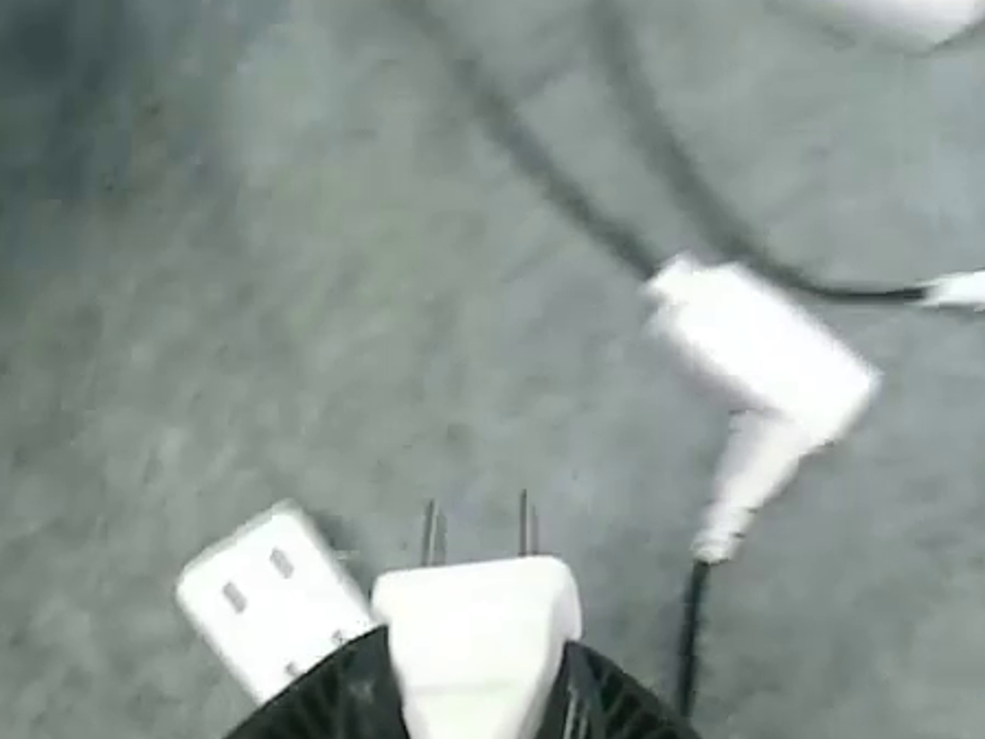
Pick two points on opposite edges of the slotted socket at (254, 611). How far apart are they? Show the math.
Actual size ≈ 3.4 cm
Edge pixels: (207, 644), (337, 554)
Size in the image = √((337 - 207)² + (644 - 554)²) = 158 px
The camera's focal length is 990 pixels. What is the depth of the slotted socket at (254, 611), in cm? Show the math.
Distance from the camera = focal length × actual size / size in the image = 990 × 3.4 / 158 = 21.3 cm
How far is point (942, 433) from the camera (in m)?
0.274
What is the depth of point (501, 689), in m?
0.125
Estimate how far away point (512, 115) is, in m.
0.236
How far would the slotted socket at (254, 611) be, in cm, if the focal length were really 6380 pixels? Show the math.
Distance from the camera = focal length × actual size / size in the image = 6380 × 3.4 / 158 = 137.3 cm
